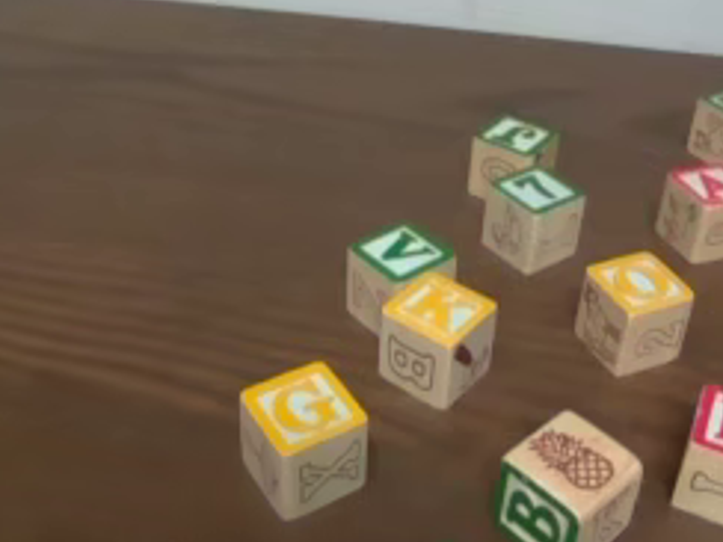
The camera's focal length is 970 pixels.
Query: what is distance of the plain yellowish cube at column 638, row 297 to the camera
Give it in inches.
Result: 13.4 in
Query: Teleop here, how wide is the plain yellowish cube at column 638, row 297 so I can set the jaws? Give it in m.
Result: 0.037 m
